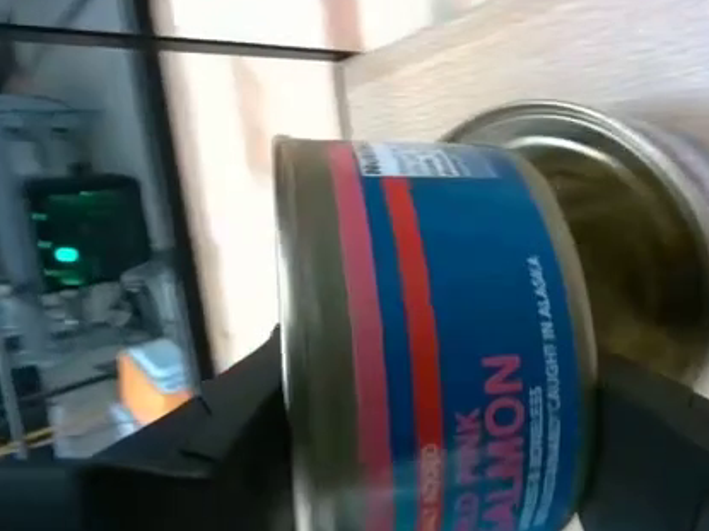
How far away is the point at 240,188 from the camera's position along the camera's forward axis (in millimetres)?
382

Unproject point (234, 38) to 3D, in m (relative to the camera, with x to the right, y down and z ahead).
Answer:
(-0.076, -0.144, 0.350)

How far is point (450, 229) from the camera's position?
0.264 ft

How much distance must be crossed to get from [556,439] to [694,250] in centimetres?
6.2

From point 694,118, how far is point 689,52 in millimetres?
16

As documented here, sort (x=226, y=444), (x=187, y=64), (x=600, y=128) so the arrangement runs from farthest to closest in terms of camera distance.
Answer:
(x=187, y=64) → (x=600, y=128) → (x=226, y=444)

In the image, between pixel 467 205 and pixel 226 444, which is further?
pixel 467 205

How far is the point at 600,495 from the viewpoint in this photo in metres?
0.079

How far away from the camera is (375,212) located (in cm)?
8.1

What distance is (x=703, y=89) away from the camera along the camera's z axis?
131 millimetres

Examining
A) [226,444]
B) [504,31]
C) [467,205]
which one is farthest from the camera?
[504,31]

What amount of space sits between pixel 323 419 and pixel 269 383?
10 mm

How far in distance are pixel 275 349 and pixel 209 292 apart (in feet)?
1.214

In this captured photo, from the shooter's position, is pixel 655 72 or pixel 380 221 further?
pixel 655 72

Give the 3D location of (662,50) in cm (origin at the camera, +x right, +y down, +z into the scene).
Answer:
(7.8, -5.4, 13.5)

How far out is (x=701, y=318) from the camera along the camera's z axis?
11.3 centimetres

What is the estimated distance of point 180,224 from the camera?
1.463 ft

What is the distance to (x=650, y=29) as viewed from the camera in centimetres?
13.7

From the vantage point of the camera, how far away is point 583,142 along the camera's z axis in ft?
0.396

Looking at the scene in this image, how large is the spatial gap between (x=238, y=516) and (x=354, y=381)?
0.021 meters

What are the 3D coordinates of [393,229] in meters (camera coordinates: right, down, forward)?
(0.006, -0.005, 0.079)

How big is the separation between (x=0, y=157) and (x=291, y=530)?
2870mm
